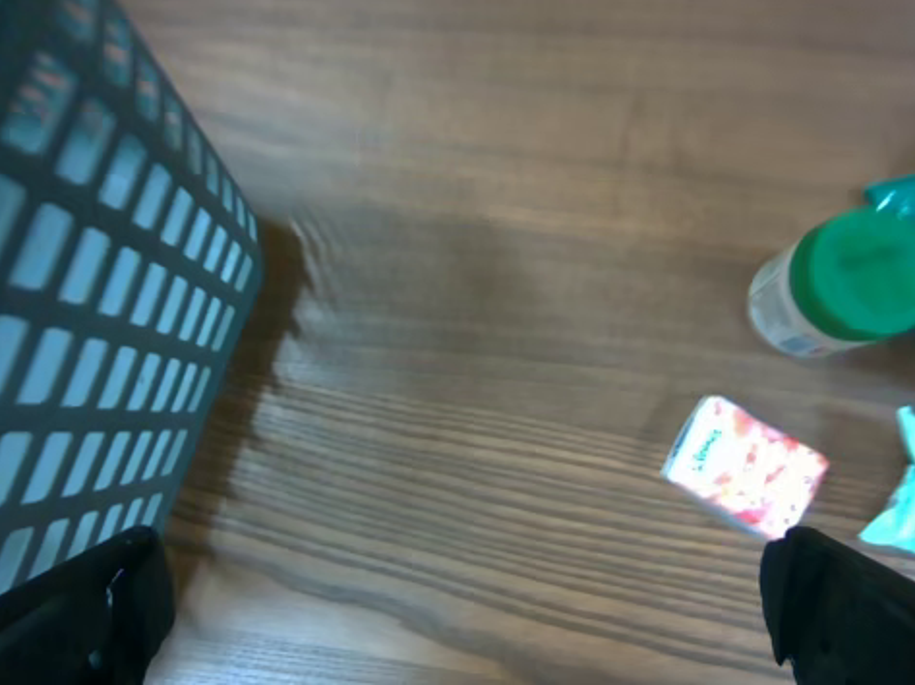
- Which side of the fingers is the red packet on, and how far over in cm?
= 14.9 right
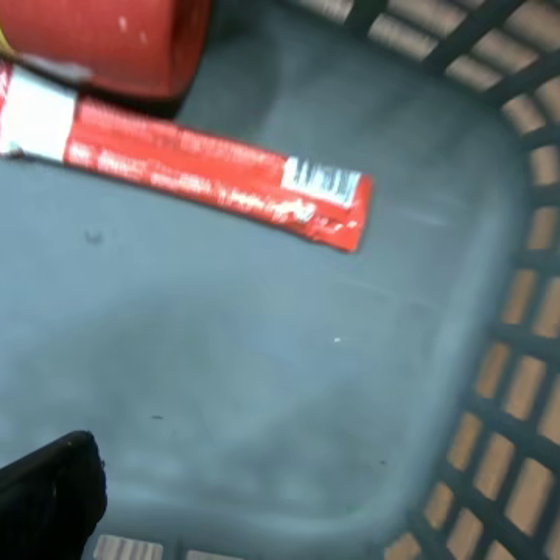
- Which side of the fingers is the red stick pack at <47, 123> on, and how far over in cm?
= 11.2 left
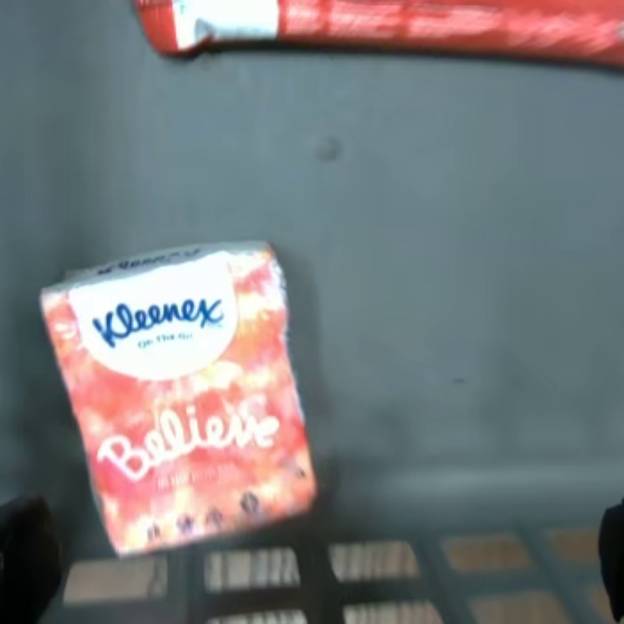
- Which side of the fingers is the red packet at <168, 320> on, and how far over in cm?
= 3.9 left
